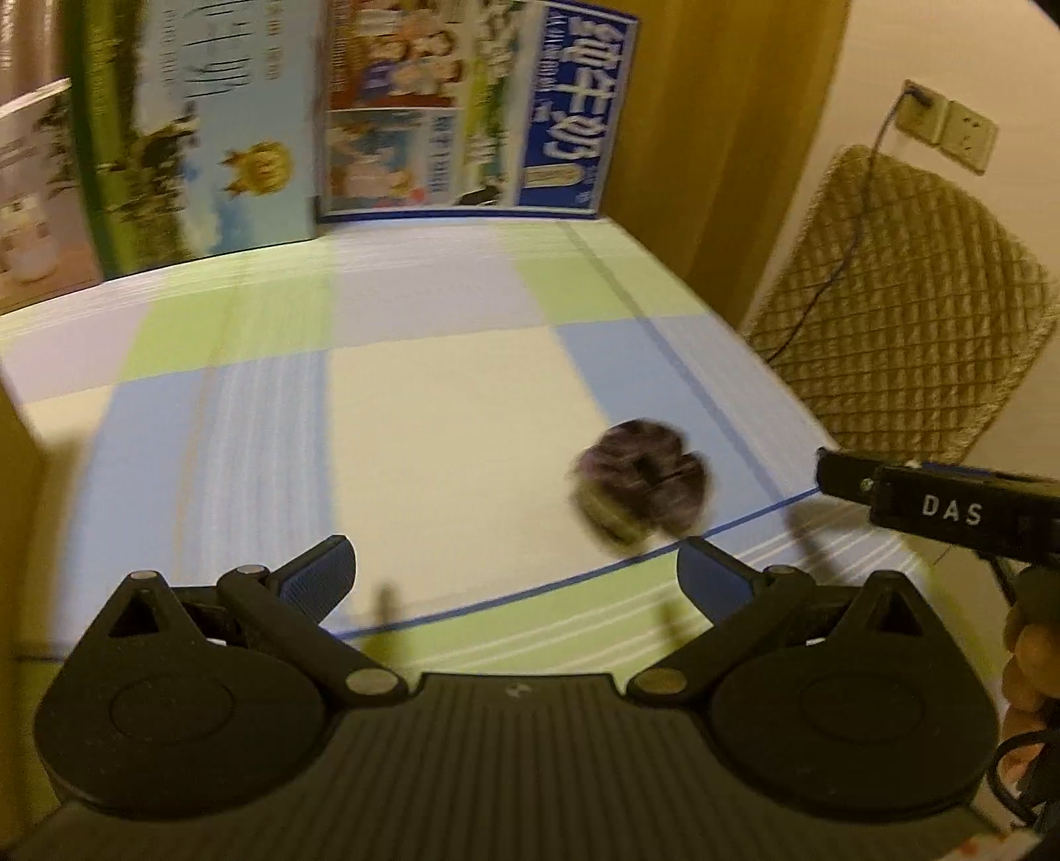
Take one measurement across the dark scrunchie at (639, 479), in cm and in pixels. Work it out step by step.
Actual size ≈ 5.9 cm
Edges: (591, 532), (688, 446)
Apparent size = sqrt((688 - 591)^2 + (532 - 446)^2) = 130 px
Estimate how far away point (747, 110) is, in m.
0.56
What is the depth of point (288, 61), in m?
0.26
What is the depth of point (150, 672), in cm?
4.9
